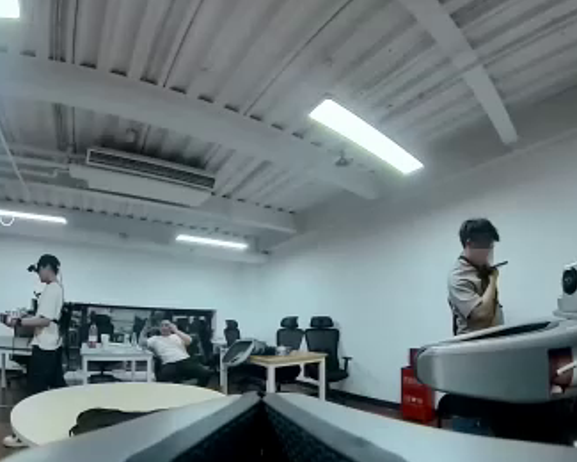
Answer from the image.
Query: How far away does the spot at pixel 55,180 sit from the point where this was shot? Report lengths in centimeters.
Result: ~260.2 cm
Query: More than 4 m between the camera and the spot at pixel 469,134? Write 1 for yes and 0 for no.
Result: 0
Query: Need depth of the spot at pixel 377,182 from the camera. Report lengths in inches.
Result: ~142.0 in
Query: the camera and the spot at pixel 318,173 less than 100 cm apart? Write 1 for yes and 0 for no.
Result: 0
